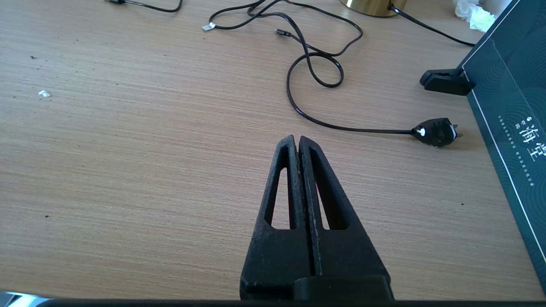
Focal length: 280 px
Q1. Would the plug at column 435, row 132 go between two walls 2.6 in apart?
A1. Yes

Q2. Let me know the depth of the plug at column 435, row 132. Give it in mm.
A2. It's roughly 307 mm from the lens.

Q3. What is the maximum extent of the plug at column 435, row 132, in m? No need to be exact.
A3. Maybe 0.05 m.

